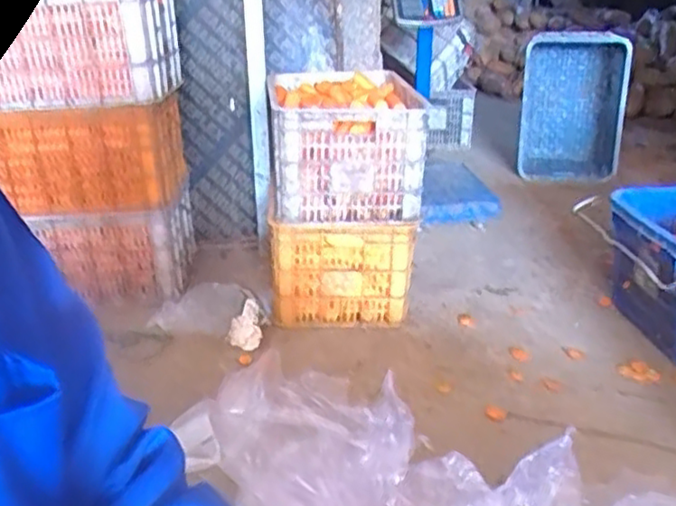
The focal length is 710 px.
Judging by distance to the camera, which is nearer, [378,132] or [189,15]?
[378,132]

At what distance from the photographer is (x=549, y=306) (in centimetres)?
177.0

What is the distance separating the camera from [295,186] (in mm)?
1584

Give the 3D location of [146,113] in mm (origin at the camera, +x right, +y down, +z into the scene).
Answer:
(-467, -341, 1721)

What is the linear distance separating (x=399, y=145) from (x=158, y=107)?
2.082 ft

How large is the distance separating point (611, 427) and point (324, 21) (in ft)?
4.682

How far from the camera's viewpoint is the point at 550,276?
1.917 meters

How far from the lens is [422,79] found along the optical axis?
2776 millimetres

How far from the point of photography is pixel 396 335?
5.407 feet

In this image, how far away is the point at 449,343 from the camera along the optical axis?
1.642 meters

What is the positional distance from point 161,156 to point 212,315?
425 mm

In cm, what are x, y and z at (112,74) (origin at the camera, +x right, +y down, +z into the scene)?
(-53.4, -42.3, 167.0)

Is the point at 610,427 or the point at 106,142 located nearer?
the point at 610,427

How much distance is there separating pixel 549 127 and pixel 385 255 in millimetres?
1397

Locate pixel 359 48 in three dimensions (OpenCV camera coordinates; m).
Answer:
(0.064, -0.615, 2.120)

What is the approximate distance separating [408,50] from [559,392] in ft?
5.896

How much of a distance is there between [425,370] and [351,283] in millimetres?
278

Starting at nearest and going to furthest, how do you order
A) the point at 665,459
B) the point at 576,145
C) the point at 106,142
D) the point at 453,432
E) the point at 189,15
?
the point at 665,459
the point at 453,432
the point at 106,142
the point at 189,15
the point at 576,145

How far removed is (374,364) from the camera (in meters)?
1.570

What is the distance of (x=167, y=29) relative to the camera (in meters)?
1.830

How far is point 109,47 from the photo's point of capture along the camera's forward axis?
165.7 cm

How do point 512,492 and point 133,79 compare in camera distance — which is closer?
point 512,492

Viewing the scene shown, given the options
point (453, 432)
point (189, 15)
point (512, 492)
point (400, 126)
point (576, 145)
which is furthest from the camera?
point (576, 145)
